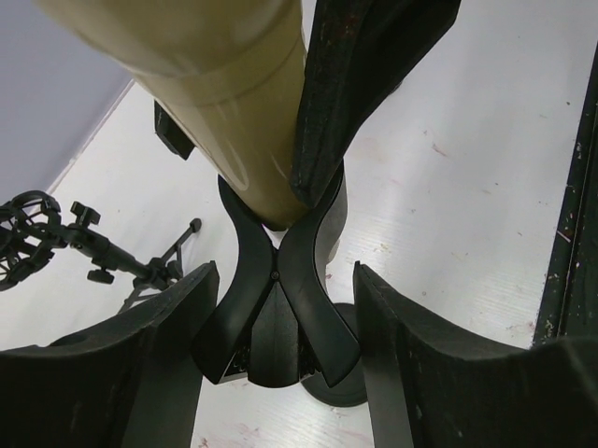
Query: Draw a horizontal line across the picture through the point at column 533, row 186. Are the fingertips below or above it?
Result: below
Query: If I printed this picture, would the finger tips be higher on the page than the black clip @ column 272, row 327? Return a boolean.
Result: true
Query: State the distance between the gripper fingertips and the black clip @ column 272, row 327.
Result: 43 millimetres
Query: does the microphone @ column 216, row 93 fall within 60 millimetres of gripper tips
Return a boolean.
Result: false
